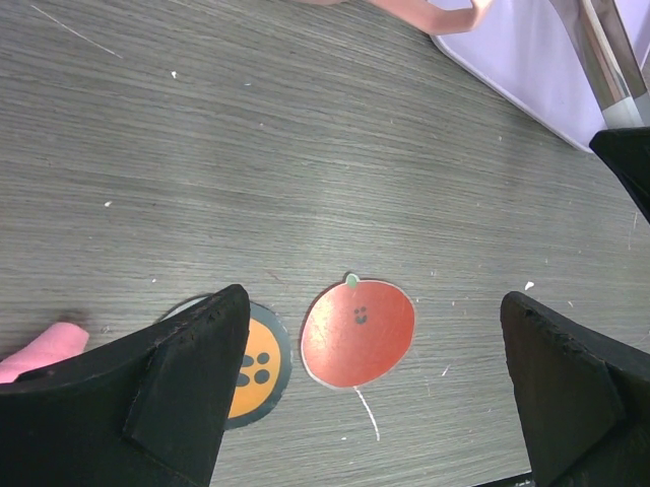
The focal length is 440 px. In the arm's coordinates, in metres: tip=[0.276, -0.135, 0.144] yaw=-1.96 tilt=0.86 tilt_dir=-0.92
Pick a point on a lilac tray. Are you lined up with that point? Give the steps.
Lilac tray: pixel (515, 51)
Spot straight below the gripper: (263, 245)
Gap right in the picture ≈ 0.185 m
Gap up in the picture ≈ 0.130 m
Picture right, in the arm's axes = (cos(yaw), sin(yaw)) = (cos(-1.96), sin(-1.96)) = (-0.379, -0.925)
Picture up, in the arm's axes = (-sin(yaw), cos(yaw)) = (0.925, -0.379)
Move = gap right × picture right + gap up × picture up = 0.185 × (-0.379, -0.925) + 0.130 × (0.925, -0.379) = (0.050, -0.220) m
Target = tip + move = (0.276, -0.135) + (0.050, -0.220) = (0.326, -0.355) m
Distance to move = √(0.050² + (-0.220)²) = 0.226 m
Lined up (within 0.02 m)? 0.226 ≥ 0.02, so no
